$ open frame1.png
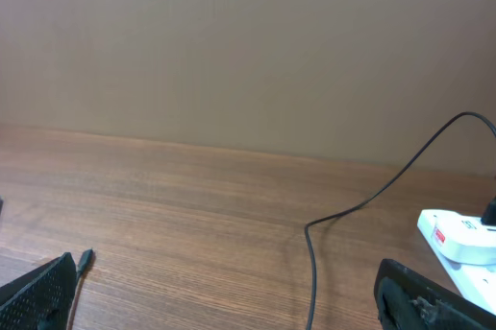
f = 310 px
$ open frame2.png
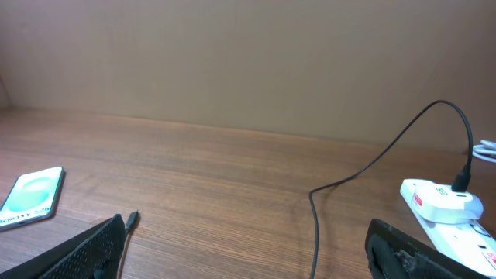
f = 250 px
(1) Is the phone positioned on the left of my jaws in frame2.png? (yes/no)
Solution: yes
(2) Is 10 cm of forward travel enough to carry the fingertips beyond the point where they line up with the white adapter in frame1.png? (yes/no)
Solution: no
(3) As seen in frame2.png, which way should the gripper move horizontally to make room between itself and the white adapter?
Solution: left
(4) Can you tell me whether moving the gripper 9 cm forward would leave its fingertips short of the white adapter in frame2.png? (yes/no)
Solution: yes
